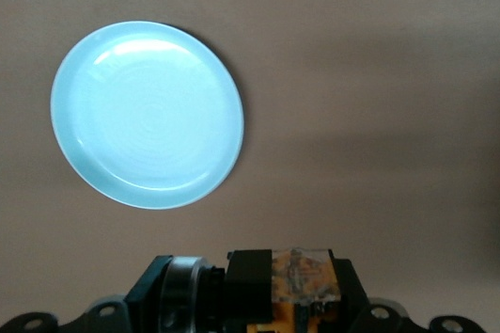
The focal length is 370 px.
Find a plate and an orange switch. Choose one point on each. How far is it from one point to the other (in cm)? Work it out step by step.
Plate: pixel (148, 114), depth ≈ 36.0 cm
Orange switch: pixel (296, 279), depth ≈ 12.9 cm
Offset across the image ≈ 15.5 cm
Depth offset = 36.0 − 12.9 = 23.1 cm
Distance = √(offset across the image² + depth offset²) = √(15.5² + 23.1²) = 27.8 cm
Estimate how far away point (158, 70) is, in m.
0.347
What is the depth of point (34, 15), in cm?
34.1
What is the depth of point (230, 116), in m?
0.356
